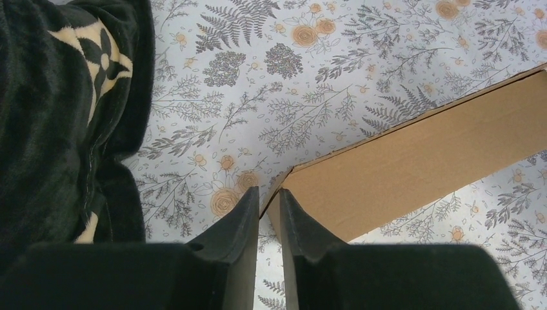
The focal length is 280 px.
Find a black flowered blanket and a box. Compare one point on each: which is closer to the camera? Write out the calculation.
Black flowered blanket: at (77, 46), depth ≈ 30.0 cm
Box: at (363, 185), depth ≈ 20.2 cm
Compare the depths: 20.2 < 30.0
Answer: box
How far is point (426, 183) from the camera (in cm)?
20.5
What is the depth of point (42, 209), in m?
0.28
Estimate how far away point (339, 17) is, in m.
0.46
